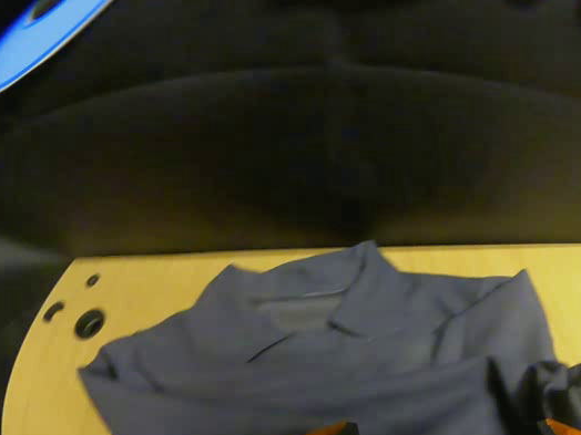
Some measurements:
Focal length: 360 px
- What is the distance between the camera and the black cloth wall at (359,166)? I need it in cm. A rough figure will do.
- 31 centimeters
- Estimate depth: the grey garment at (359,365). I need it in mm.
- 254 millimeters
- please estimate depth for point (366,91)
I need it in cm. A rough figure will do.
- 25 centimeters
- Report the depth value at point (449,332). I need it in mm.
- 264 millimeters
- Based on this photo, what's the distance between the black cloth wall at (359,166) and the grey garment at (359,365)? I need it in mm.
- 191 millimeters
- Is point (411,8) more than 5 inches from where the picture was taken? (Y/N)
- Y
